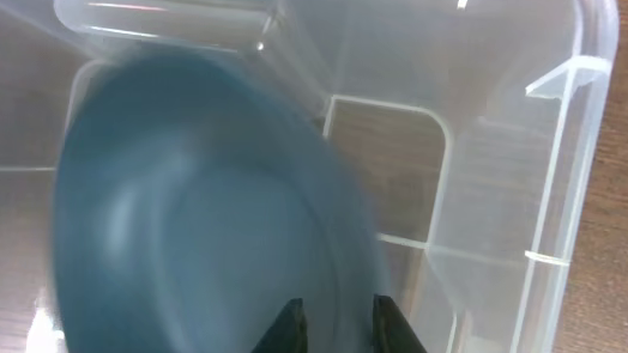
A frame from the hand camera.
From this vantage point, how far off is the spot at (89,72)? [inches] 10.7
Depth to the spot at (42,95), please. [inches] 11.0
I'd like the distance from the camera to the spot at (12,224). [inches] 11.0
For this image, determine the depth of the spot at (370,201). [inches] 8.8
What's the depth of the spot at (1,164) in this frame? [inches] 11.2
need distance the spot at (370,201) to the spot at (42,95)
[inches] 9.5
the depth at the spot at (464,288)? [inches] 8.3
